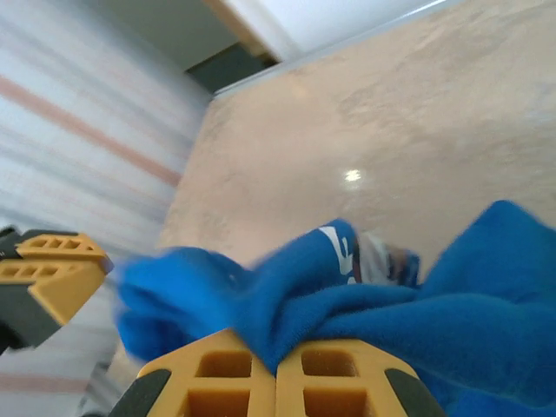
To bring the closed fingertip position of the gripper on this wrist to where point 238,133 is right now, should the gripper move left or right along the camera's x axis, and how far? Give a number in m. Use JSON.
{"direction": "left", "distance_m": 0.085}

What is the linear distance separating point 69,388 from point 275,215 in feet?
1.974

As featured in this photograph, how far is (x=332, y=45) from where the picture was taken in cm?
67.8

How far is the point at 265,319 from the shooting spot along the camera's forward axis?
76mm

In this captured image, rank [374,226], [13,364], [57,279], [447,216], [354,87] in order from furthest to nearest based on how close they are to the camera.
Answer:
[13,364], [354,87], [374,226], [447,216], [57,279]

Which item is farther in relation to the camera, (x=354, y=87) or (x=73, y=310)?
(x=354, y=87)

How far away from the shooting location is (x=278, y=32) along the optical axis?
789mm

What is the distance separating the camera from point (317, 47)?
2.623 ft

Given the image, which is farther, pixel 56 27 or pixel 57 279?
pixel 56 27

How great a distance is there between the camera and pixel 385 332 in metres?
0.079

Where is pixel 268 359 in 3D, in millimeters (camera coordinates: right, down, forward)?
(-1, 30, 67)

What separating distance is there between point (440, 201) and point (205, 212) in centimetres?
47.3

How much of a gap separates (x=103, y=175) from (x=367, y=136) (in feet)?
1.994

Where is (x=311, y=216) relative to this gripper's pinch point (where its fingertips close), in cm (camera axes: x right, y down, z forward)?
(5.3, -1.8, 43.0)

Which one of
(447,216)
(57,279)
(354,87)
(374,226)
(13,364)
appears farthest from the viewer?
(13,364)

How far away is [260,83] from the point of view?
800mm

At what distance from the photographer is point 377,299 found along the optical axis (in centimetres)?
8.9

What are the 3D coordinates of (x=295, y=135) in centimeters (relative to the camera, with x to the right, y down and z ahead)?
(3.7, -13.0, 63.1)

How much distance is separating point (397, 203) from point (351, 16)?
46.3 centimetres

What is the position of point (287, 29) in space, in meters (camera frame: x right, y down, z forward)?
(0.026, -0.403, 0.778)

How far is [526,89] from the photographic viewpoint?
15.22 inches

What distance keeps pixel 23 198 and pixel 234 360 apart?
789 millimetres

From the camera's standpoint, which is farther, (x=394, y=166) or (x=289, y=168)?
(x=289, y=168)

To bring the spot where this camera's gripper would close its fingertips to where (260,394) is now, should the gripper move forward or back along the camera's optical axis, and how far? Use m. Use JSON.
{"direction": "back", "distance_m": 0.037}

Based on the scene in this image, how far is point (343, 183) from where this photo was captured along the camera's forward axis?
50.8 centimetres

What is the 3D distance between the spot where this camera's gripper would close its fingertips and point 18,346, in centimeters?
23.7

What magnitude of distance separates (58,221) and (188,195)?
27.6 cm
